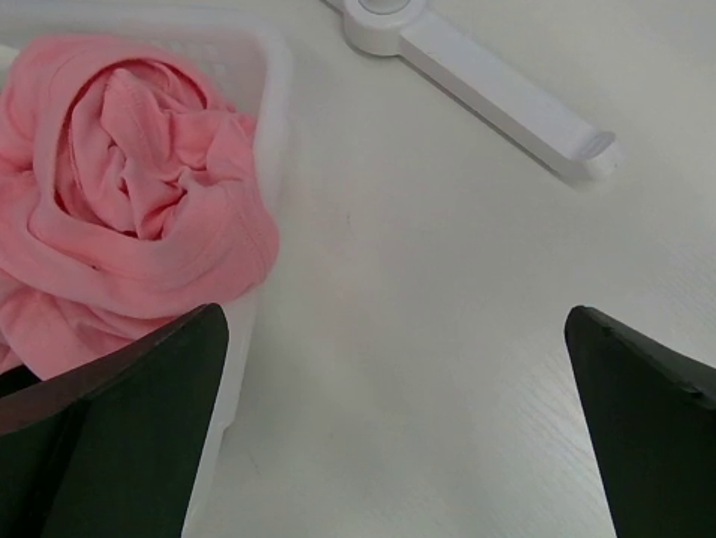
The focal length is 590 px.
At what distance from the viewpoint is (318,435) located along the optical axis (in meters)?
0.34

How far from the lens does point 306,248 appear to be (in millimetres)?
372

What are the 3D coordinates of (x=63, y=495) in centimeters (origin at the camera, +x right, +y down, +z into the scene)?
(-4.0, 3.0, 8.3)

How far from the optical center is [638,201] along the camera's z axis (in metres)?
0.34

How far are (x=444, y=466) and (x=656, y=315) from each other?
0.15 meters

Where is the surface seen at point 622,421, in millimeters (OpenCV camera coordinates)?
(53, 30, 113)

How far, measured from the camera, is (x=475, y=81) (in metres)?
0.36

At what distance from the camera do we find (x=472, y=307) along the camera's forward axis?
13.41 inches

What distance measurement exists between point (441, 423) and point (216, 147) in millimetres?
189

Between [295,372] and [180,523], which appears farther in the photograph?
[295,372]

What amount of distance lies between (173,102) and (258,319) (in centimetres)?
14.0

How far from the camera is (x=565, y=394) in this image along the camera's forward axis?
0.32 metres

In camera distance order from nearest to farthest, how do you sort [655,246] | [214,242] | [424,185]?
1. [214,242]
2. [655,246]
3. [424,185]

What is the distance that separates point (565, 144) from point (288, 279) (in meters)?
0.19

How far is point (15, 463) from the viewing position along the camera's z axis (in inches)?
2.88

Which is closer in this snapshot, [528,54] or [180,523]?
[180,523]

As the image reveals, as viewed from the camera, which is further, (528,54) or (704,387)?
(528,54)

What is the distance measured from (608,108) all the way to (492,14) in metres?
0.11

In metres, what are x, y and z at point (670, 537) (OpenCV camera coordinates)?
(0.051, 0.044, 0.093)

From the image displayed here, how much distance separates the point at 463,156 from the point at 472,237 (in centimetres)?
5.5

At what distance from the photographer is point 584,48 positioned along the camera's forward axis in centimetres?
37.1

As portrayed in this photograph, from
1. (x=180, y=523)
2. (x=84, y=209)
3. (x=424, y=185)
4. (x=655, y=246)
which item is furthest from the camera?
(x=424, y=185)

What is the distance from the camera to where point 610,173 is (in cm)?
34.5
